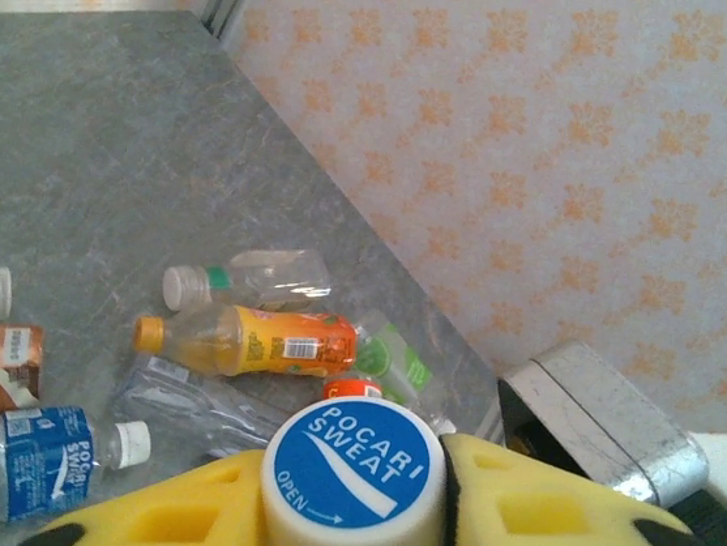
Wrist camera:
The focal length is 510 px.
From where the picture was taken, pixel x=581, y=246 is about 644 millimeters away.
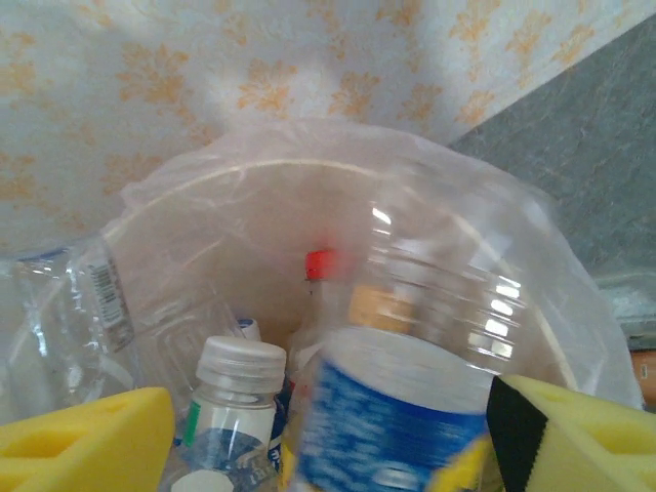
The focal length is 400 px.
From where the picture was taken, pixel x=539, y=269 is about 140 millimeters away.
